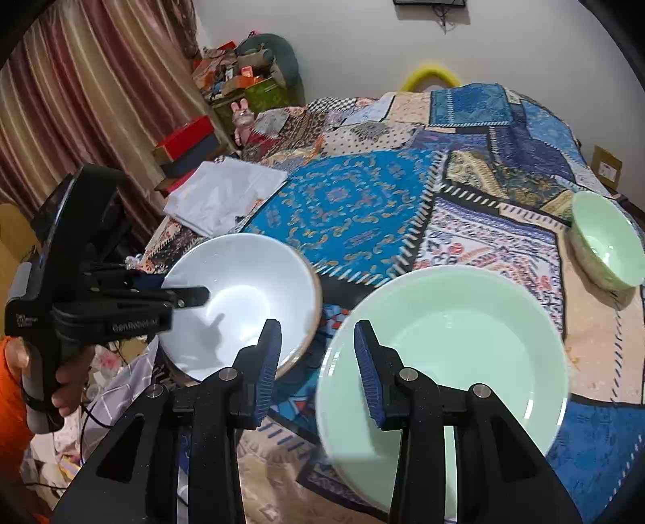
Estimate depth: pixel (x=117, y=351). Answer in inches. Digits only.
20.9

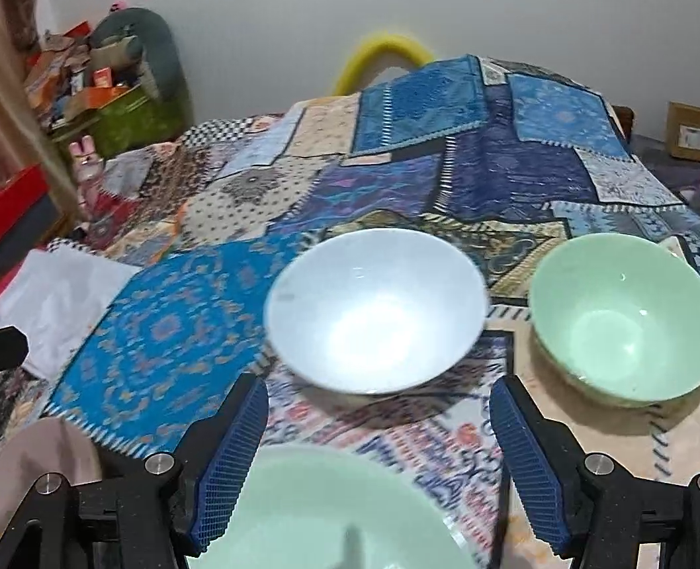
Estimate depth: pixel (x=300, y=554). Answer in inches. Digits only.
7.4

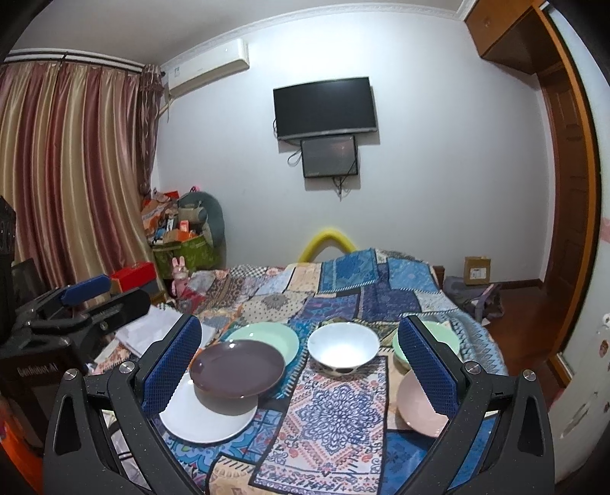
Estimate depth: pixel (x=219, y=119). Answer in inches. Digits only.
68.1

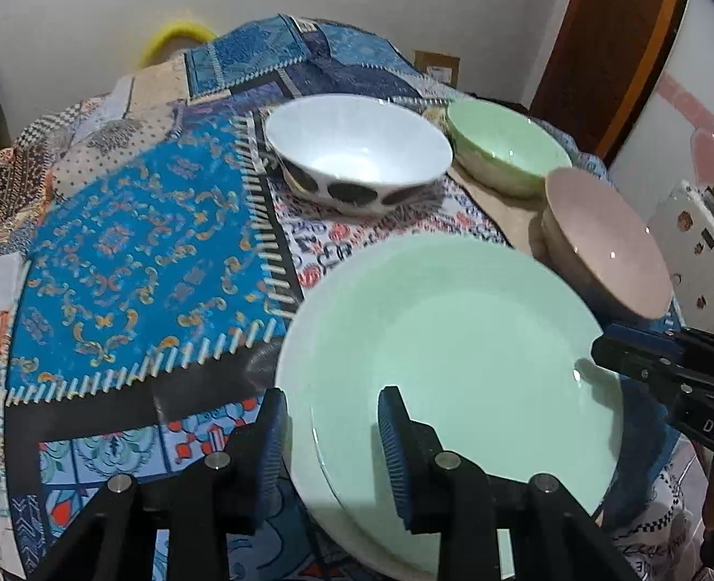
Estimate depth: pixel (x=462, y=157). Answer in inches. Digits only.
11.7

